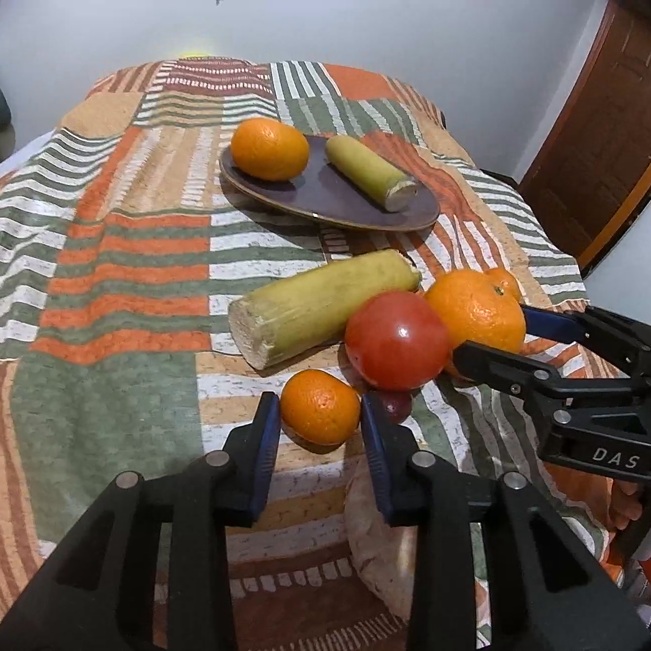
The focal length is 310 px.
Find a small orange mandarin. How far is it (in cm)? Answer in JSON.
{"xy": [320, 414], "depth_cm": 11.2}
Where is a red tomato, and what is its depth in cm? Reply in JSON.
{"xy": [397, 341], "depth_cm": 12.6}
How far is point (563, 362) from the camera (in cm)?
19.7
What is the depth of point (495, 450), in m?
0.142
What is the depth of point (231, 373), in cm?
14.1
